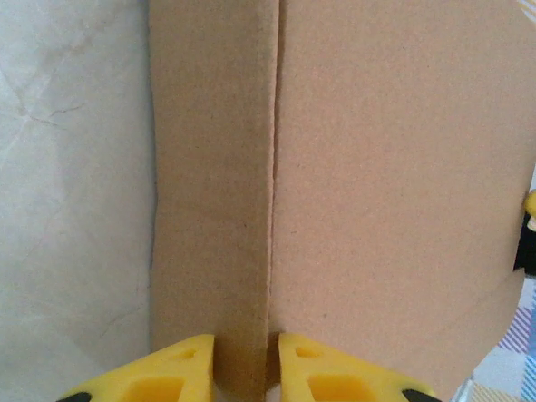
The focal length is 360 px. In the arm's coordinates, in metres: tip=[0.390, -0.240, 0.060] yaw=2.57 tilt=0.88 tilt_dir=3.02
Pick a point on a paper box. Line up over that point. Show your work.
Paper box: pixel (219, 227)
Where the gripper would land: (170, 322)
Error right in the picture ≈ -0.006 m (as if seen from straight overhead; perspective puts the point's pixel right of the landing spot)
Error up in the picture ≈ 0.034 m
Picture right, in the arm's axes = (cos(yaw), sin(yaw)) = (cos(2.57), sin(2.57)) = (-0.841, 0.541)
Picture up, in the arm's axes = (-sin(yaw), cos(yaw)) = (-0.541, -0.841)
Move = error right × picture right + error up × picture up = -0.006 × (-0.841, 0.541) + 0.034 × (-0.541, -0.841) = (-0.013, -0.032) m
Target = tip + move = (0.390, -0.240) + (-0.013, -0.032) = (0.377, -0.272) m
Length of the move = √((-0.013)² + (-0.032)²) = 0.035 m
Lined up before the move (within 0.02 m)? 0.035 ≥ 0.02, so no
